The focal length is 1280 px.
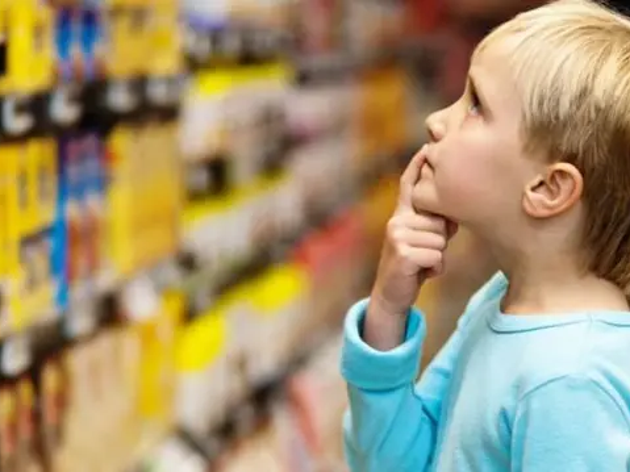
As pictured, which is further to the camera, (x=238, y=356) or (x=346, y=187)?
(x=346, y=187)

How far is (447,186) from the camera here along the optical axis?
1.42 meters

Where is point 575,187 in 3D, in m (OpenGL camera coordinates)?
(0.28, 0.05, -1.36)

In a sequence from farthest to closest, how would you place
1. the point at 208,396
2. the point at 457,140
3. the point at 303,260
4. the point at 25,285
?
the point at 303,260
the point at 208,396
the point at 25,285
the point at 457,140

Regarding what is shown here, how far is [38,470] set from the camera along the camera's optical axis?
225 cm

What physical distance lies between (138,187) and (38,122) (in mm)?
468

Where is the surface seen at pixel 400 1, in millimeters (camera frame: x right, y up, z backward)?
(363, 995, -5454)

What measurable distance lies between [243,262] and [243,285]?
71mm

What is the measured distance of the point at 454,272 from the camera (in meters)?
5.24

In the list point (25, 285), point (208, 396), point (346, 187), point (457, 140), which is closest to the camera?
point (457, 140)

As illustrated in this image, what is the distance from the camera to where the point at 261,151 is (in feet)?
11.5

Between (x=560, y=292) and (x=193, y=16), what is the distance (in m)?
1.69

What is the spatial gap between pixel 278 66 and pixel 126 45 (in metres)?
1.15

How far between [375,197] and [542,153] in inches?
140

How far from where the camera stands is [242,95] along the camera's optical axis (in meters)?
3.24

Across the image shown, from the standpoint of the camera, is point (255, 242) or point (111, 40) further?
point (255, 242)

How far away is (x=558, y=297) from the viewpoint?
141cm

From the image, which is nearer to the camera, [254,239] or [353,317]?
[353,317]

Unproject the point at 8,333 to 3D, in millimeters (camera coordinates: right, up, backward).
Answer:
(-496, -157, -2081)

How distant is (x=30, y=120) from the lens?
6.95ft

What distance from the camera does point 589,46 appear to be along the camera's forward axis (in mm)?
1361

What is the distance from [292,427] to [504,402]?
2.28 metres

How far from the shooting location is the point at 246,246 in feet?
11.1
